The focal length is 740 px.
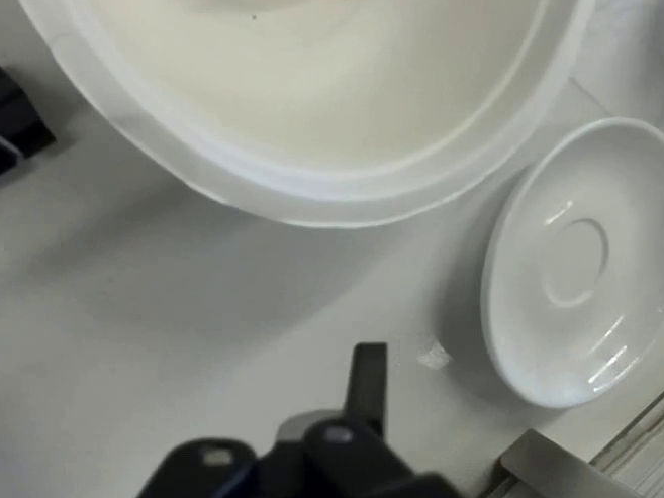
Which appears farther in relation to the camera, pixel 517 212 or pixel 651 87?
pixel 651 87

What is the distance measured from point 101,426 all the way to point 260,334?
5.3 cm

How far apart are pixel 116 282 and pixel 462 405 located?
0.484ft

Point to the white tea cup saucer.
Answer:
[586, 262]

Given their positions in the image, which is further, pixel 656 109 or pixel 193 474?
pixel 656 109

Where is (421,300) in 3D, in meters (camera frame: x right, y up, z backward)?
(0.033, -0.019, -0.267)

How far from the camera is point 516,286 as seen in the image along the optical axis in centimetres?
27.8

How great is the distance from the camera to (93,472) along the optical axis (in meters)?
0.221

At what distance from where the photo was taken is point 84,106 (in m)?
0.195

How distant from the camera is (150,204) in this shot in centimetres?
21.0

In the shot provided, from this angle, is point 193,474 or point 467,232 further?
point 467,232

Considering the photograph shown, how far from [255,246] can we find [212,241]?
0.014 meters

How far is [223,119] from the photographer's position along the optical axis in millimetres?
185

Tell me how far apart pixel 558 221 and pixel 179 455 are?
0.206 m

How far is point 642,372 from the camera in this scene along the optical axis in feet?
1.141

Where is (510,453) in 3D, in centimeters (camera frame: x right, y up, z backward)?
(7.7, -8.8, -31.1)

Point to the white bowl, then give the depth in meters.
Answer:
(329, 109), 0.212 meters

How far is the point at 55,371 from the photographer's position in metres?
0.209

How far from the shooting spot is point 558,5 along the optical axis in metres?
0.195
